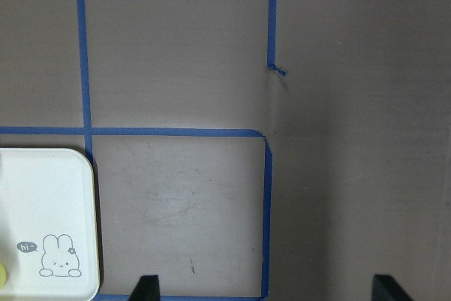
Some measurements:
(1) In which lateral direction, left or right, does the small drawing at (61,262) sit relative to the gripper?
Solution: Left
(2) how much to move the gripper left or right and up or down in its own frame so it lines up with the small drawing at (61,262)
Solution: 26.9 centimetres to the left, then 12.7 centimetres down
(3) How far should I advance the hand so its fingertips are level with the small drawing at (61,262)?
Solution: Approx. 31.4 centimetres
